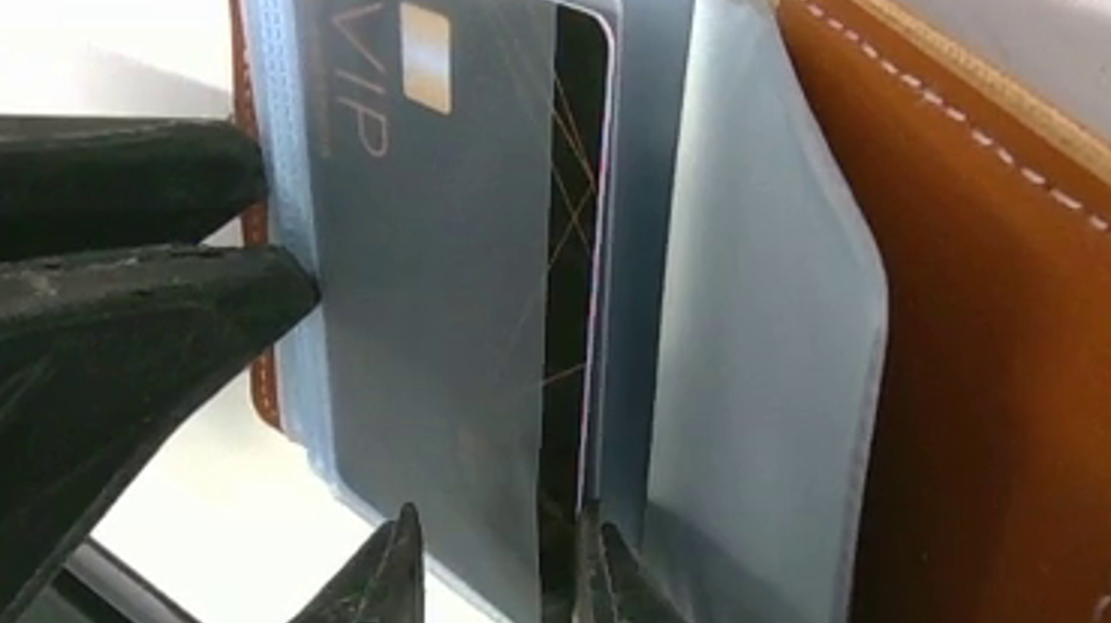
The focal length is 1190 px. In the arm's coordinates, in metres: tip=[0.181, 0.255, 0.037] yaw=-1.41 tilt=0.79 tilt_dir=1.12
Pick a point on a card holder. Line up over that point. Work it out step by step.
Card holder: pixel (992, 359)
Going straight down, the gripper lands at: (523, 535)
Error right in the picture ≈ 0.055 m
Error up in the picture ≈ 0.039 m
Picture right, in the arm's axes = (cos(yaw), sin(yaw)) = (cos(-1.41), sin(-1.41)) = (0.160, -0.987)
Picture up, in the arm's axes = (-sin(yaw), cos(yaw)) = (0.987, 0.160)
Move = error right × picture right + error up × picture up = 0.055 × (0.160, -0.987) + 0.039 × (0.987, 0.160) = (0.047, -0.048) m
New position = tip + move = (0.181, 0.255) + (0.047, -0.048) = (0.228, 0.207) m
Distance to move = √(0.047² + (-0.048)²) = 0.067 m
Already lined up (within 0.02 m)? 0.067 ≥ 0.02, so no
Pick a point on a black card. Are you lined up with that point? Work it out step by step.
Black card: pixel (435, 236)
Going straight down, the gripper lands at: (523, 535)
Error right in the picture ≈ -0.012 m
Error up in the picture ≈ 0.037 m
Picture right, in the arm's axes = (cos(yaw), sin(yaw)) = (cos(-1.41), sin(-1.41)) = (0.160, -0.987)
Picture up, in the arm's axes = (-sin(yaw), cos(yaw)) = (0.987, 0.160)
Move = error right × picture right + error up × picture up = -0.012 × (0.160, -0.987) + 0.037 × (0.987, 0.160) = (0.035, 0.018) m
New position = tip + move = (0.181, 0.255) + (0.035, 0.018) = (0.216, 0.273) m
Distance to move = √(0.035² + 0.018²) = 0.039 m
Lined up (within 0.02 m)? 0.039 ≥ 0.02, so no
